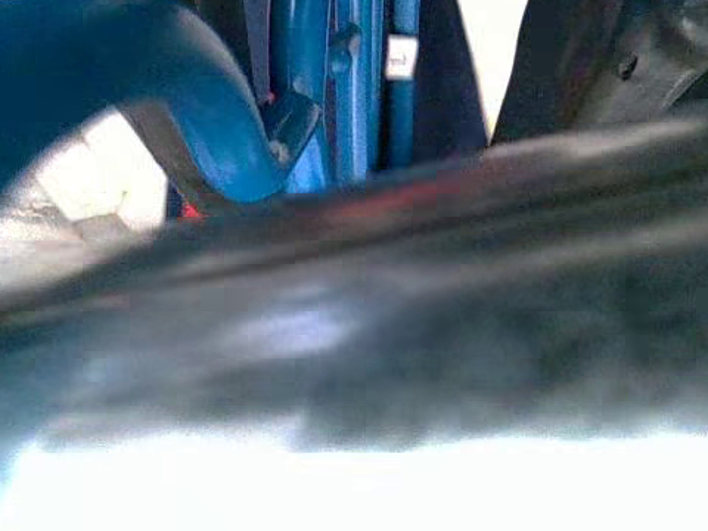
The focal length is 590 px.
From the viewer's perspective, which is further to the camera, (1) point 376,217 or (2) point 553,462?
(1) point 376,217

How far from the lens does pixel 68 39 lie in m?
0.048

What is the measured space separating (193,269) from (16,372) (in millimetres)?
20

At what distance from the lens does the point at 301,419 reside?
4.7 cm

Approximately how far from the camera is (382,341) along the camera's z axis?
50 mm

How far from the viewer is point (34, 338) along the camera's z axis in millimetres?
54

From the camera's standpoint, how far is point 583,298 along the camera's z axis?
0.049 meters

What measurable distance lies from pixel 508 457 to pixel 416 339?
1.2cm

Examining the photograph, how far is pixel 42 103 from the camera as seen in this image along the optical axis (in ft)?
0.148

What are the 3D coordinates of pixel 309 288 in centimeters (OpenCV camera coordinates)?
(-0.4, 0.2, 5.8)

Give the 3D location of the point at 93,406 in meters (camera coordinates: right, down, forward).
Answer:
(-0.022, 0.012, 0.050)

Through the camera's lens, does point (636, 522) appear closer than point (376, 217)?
Yes

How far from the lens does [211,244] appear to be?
73 millimetres

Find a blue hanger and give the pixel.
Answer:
(115,62)

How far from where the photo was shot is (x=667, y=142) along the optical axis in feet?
0.200

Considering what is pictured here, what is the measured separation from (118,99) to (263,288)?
22mm
